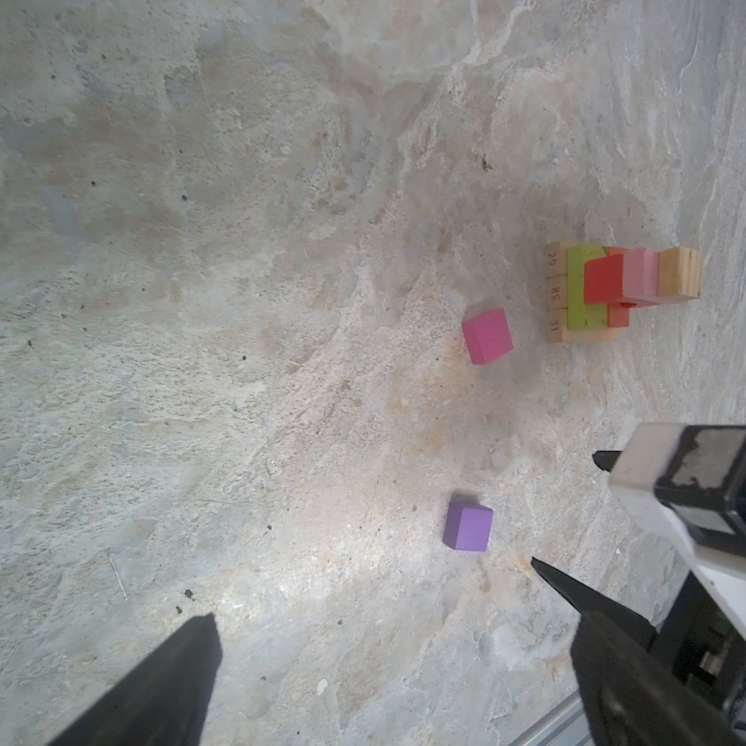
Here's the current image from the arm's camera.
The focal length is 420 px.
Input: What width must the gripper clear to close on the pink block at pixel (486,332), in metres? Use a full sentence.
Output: The breadth of the pink block at pixel (486,332) is about 0.034 m.
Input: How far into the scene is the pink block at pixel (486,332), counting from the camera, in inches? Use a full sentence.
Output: The camera is separated from the pink block at pixel (486,332) by 11.6 in.
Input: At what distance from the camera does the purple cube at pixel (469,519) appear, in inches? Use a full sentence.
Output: The purple cube at pixel (469,519) lies at roughly 11.6 in from the camera.
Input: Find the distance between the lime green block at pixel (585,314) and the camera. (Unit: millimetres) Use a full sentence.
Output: Seen from the camera, the lime green block at pixel (585,314) lies at a depth of 324 mm.
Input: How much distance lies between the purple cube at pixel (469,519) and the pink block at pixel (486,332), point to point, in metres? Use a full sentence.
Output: Measured in 3D, the distance from the purple cube at pixel (469,519) to the pink block at pixel (486,332) is 0.124 m.
